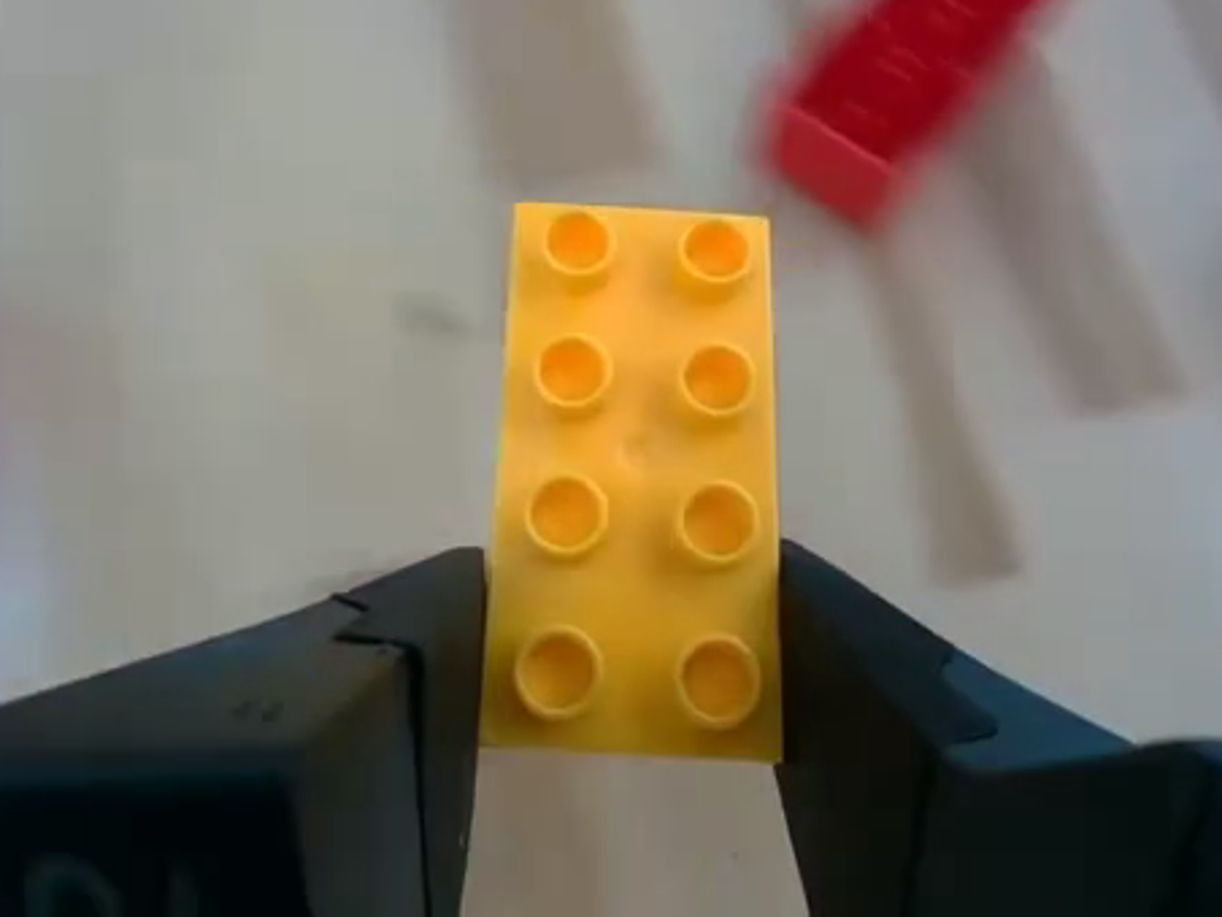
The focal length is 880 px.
<question>I'm wondering whether the yellow-orange studded plastic brick is less wide than 2 inches. Reply YES or NO.</question>
<answer>YES</answer>
<question>So how long's the yellow-orange studded plastic brick (inches)? Tell me briefly.</question>
<answer>Looks like 2.4 inches.</answer>
